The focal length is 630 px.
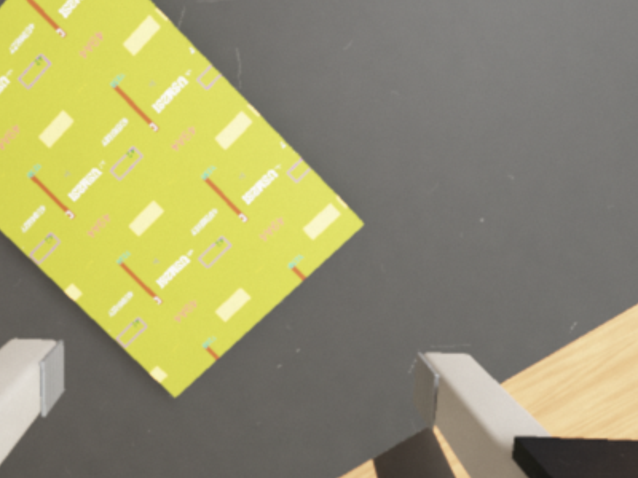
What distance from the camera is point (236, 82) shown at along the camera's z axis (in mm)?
372

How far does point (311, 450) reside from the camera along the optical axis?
417 mm

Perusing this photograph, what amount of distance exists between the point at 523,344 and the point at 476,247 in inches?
2.77

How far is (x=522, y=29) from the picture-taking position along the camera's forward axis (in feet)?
1.233

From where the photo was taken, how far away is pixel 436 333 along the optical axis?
1.334 feet

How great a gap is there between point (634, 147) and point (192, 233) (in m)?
0.263

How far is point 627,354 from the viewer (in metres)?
1.136

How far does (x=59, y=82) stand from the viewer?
0.353m

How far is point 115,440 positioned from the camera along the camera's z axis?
0.410m

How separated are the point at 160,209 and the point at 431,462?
0.503 m

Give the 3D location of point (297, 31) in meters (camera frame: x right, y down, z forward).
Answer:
(-0.013, -0.121, 0.369)

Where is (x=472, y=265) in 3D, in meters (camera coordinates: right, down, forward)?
(0.093, 0.016, 0.400)

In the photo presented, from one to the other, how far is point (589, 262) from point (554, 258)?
2.1 centimetres

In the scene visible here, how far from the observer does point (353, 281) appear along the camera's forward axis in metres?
0.398

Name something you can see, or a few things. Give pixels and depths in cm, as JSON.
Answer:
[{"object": "book", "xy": [128, 169], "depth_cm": 36.4}]
